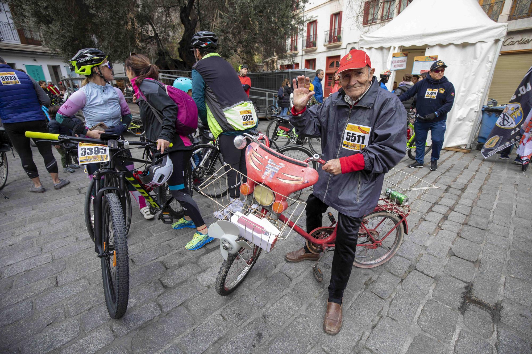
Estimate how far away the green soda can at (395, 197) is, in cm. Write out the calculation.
Edges: (385, 191), (408, 202)
True size ≈ 24.3 cm
Size in the image = sqrt((408 - 385)^2 + (202 - 191)^2) = 25 px
Focal length ≈ 240 px
Distance = focal length * true size / size in the image = 240 * 24.3 / 25 = 233.3 cm
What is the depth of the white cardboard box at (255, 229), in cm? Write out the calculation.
Edges: (232, 215), (276, 241)
True size ≈ 33.1 cm
Size in the image = sqrt((276 - 232)^2 + (241 - 215)^2) = 51 px
Distance = focal length * true size / size in the image = 240 * 33.1 / 51 = 155.8 cm
